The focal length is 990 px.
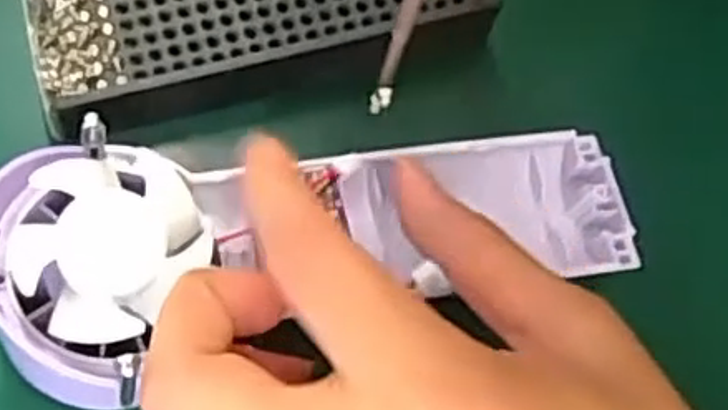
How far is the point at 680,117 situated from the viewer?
36.1 centimetres

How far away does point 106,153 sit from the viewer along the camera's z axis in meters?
0.257

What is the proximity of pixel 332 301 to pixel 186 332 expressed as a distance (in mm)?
32

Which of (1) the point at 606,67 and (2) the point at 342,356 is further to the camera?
(1) the point at 606,67

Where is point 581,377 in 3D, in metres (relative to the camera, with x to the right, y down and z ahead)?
(0.045, 0.036, 0.219)

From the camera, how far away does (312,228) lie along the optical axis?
0.219 metres

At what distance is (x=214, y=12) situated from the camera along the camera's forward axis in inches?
11.68

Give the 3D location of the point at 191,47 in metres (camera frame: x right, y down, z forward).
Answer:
(-0.051, -0.047, 0.293)

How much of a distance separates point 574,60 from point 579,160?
7.1cm

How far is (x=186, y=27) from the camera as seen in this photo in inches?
11.59

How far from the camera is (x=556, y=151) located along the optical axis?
298 millimetres

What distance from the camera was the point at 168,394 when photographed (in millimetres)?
204

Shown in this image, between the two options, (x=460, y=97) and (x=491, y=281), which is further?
(x=460, y=97)

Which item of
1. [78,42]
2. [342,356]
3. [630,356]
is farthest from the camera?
[78,42]

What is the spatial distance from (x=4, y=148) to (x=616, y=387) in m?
0.351

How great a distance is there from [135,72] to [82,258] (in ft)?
0.252

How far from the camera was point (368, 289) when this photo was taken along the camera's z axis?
0.696 feet

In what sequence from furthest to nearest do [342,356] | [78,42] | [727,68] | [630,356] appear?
[727,68] → [78,42] → [630,356] → [342,356]

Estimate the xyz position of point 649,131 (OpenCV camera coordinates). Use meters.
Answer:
(0.098, -0.026, 0.363)

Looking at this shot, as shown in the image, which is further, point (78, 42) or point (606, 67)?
point (606, 67)

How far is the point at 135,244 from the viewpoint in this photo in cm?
23.4

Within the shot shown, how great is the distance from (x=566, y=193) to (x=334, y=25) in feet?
0.275

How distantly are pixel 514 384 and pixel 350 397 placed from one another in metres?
0.033
